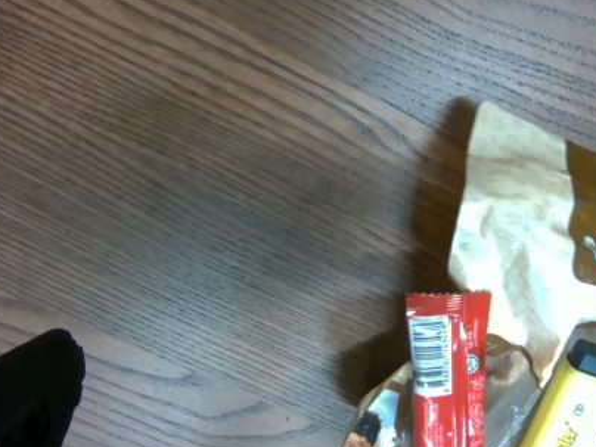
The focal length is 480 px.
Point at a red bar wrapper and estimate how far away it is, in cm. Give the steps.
Pixel: (446, 317)
Endpoints: (415, 372), (484, 372)
Size in pixels = 484 - 415 = 69 px
Actual size ≈ 2.9 cm
Distance from the camera = focal length · actual size / size in pixels = 480 · 2.9 / 69 = 20.2 cm
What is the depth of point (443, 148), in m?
0.219
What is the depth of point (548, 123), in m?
0.219
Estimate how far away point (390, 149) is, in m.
0.219
